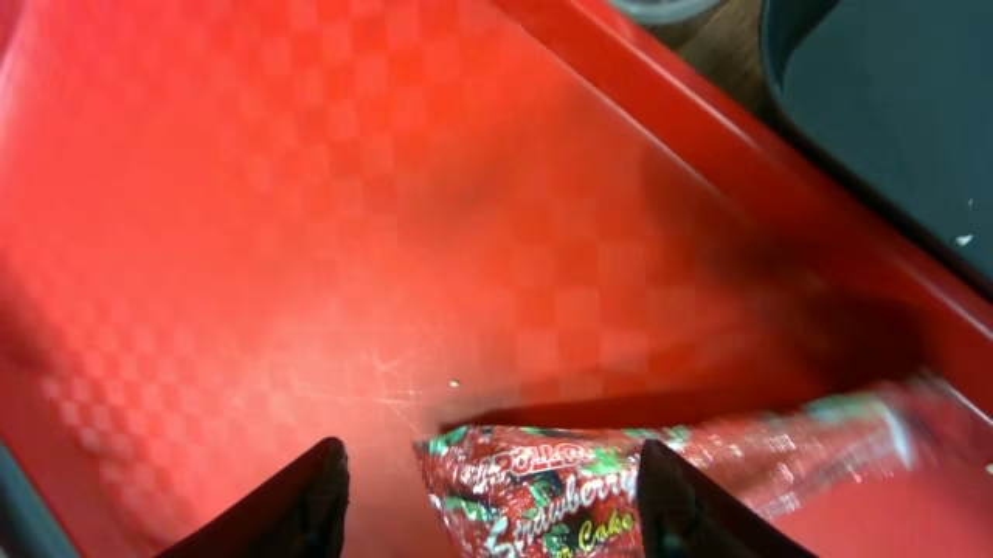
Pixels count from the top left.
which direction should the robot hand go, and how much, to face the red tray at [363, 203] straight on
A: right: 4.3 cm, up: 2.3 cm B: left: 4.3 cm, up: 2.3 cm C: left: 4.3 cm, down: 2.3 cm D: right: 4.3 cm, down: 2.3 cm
B
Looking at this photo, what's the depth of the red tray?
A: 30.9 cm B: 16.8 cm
B
